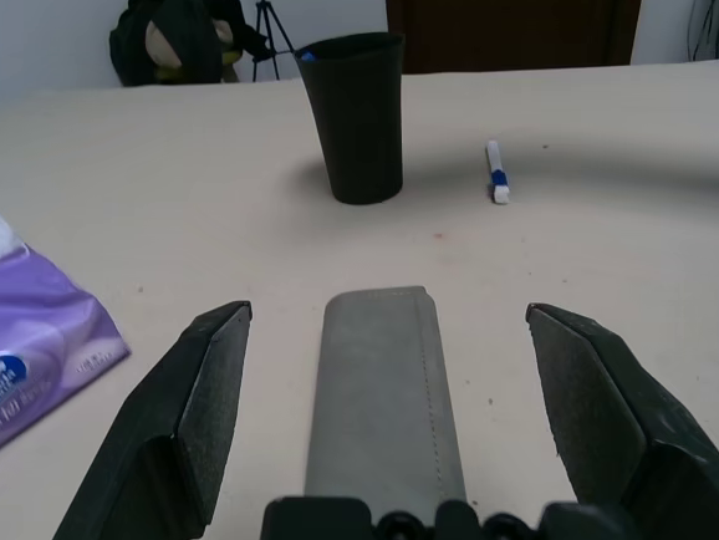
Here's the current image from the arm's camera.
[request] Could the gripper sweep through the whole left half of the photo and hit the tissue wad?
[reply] yes
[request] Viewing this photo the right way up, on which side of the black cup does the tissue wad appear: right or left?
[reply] left
